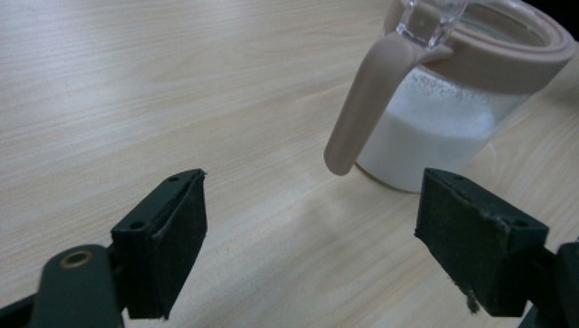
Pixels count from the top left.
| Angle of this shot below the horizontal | 49 degrees |
